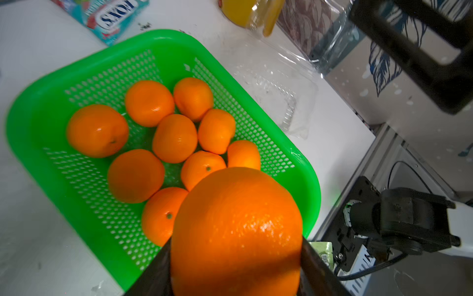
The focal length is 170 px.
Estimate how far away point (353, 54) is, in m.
0.460
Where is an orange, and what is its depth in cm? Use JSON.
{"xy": [237, 239], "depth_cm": 6.4}
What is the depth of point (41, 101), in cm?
20.3
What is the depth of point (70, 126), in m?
0.221
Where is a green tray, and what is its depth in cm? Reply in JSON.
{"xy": [161, 56], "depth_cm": 28.9}
